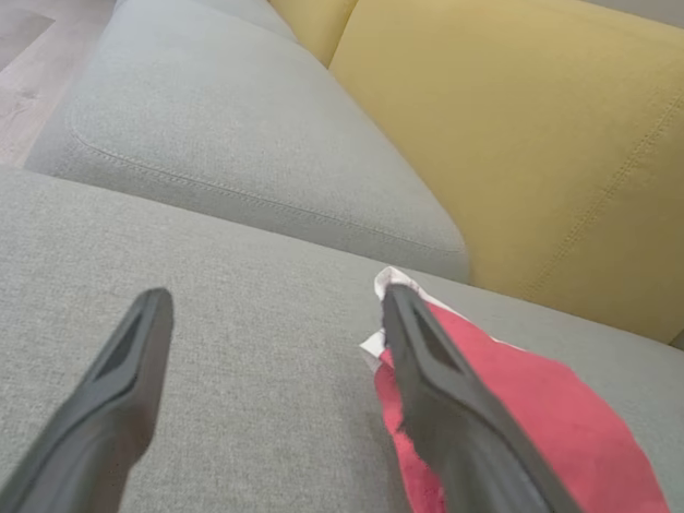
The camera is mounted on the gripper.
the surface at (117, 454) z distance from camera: 7.1 cm
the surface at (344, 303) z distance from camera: 37.4 cm
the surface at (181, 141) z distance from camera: 57.9 cm
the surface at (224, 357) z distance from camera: 27.3 cm
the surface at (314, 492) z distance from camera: 22.8 cm
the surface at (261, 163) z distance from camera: 61.8 cm
